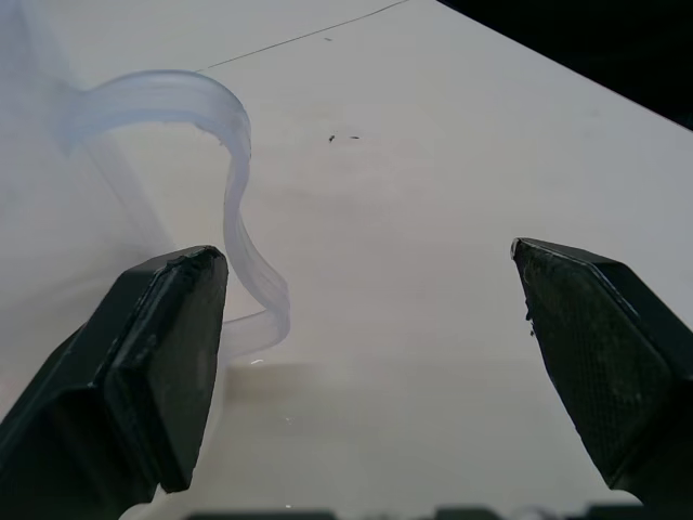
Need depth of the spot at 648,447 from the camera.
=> 6.1 cm
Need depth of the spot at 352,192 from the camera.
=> 20.3 cm
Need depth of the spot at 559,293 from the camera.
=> 8.1 cm
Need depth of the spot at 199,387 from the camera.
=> 7.5 cm
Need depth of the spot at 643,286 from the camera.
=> 6.8 cm
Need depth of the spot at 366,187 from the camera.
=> 20.5 cm
